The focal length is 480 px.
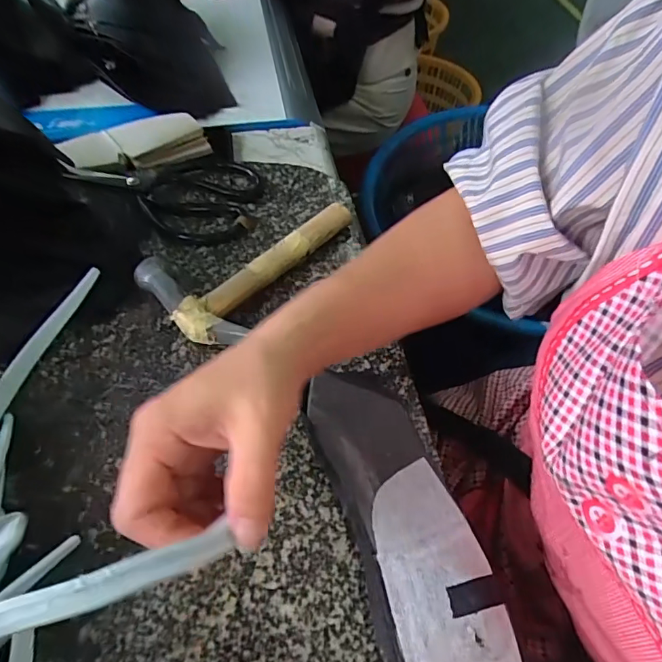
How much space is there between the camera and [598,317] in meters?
0.23

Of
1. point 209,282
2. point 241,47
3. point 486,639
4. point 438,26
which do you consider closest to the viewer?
point 486,639

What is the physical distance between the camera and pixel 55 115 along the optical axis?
570mm

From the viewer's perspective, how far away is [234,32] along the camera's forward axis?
0.74 metres

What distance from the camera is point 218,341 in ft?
1.18

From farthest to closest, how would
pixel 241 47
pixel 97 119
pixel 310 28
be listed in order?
pixel 310 28
pixel 241 47
pixel 97 119

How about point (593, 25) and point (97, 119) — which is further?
point (593, 25)

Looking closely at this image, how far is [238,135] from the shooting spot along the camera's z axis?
0.57 metres

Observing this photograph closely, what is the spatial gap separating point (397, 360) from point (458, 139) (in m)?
0.71

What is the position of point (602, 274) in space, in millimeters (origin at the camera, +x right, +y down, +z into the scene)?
(133, -28, 238)

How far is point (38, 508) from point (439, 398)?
0.38m

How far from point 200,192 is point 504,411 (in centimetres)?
35.1

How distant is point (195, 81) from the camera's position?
614 millimetres

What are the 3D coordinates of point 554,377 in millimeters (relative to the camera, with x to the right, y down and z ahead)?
(111, 23, 240)

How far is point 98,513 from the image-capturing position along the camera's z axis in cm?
29.4

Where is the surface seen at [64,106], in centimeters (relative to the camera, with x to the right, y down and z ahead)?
(-32.5, -27.4, 59.2)

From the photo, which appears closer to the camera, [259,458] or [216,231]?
[259,458]

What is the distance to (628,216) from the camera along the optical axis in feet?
0.73

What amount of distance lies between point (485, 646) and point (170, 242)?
0.38 meters

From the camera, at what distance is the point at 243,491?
7.65 inches

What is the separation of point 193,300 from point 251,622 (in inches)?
8.43

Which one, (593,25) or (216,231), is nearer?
(216,231)

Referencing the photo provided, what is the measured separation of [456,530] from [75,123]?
58.5cm
